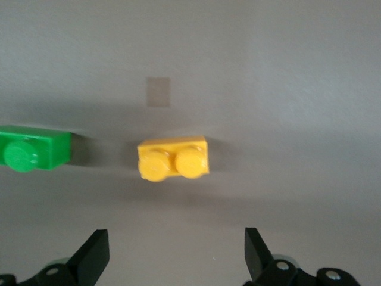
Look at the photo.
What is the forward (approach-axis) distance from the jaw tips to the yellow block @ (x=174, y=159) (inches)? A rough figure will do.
2 inches in the pointing direction.
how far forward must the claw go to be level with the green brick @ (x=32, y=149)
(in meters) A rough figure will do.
Around 0.03 meters to go.
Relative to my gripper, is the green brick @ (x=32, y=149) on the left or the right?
Looks like left.
